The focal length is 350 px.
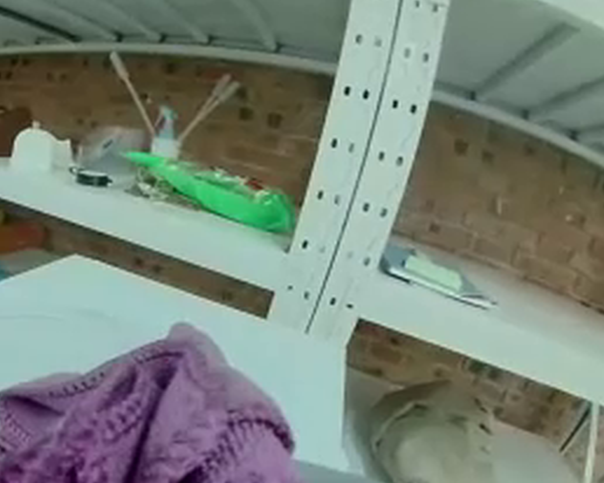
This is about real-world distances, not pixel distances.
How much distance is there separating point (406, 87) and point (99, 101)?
1149mm

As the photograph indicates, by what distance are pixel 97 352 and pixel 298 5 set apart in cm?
72.3

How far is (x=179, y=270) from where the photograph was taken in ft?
3.92

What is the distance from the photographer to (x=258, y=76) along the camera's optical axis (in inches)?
41.13

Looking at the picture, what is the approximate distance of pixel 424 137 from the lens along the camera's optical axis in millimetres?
1028

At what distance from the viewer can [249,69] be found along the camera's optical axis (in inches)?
41.03

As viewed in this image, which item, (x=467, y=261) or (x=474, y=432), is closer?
(x=474, y=432)

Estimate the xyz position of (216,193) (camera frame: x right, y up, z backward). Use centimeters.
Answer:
(-12.6, 7.4, -52.5)

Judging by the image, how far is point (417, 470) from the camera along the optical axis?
1.927ft

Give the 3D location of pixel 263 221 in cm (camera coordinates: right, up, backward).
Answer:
(-5.7, 3.0, -53.8)

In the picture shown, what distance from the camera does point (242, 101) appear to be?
106.6 cm

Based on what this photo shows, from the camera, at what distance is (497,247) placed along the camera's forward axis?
106.1cm

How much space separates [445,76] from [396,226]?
0.42 metres

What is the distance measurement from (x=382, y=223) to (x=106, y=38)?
1.11m

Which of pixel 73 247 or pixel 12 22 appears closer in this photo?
pixel 12 22

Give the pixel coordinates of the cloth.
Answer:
(155, 477)

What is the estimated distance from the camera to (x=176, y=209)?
511 millimetres
